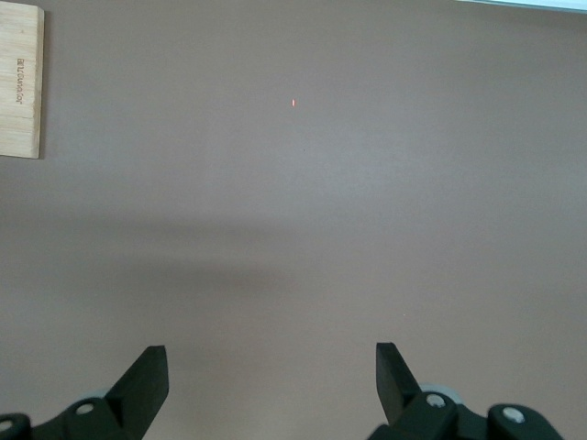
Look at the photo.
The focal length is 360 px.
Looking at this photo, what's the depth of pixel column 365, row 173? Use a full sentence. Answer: Along the camera's viewing axis, pixel column 365, row 173 is 60.4 cm out.
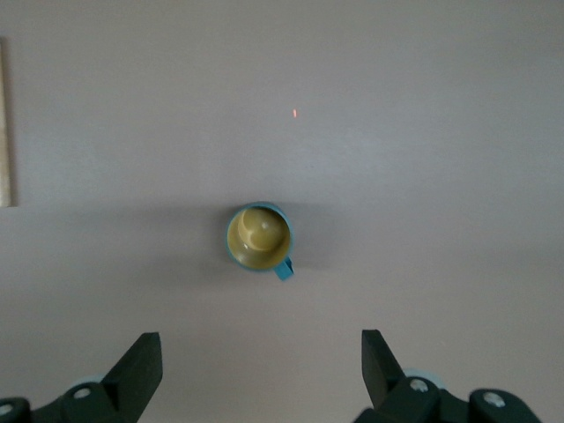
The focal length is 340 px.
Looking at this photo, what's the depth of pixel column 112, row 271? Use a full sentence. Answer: Along the camera's viewing axis, pixel column 112, row 271 is 50.7 cm out.
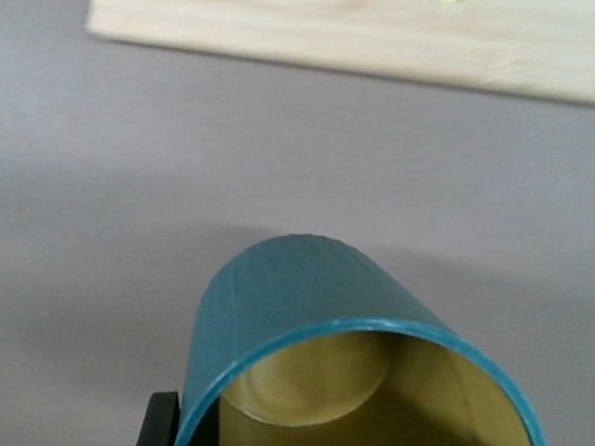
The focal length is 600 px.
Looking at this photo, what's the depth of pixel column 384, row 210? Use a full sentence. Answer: Along the camera's viewing axis, pixel column 384, row 210 is 27.7 cm out.
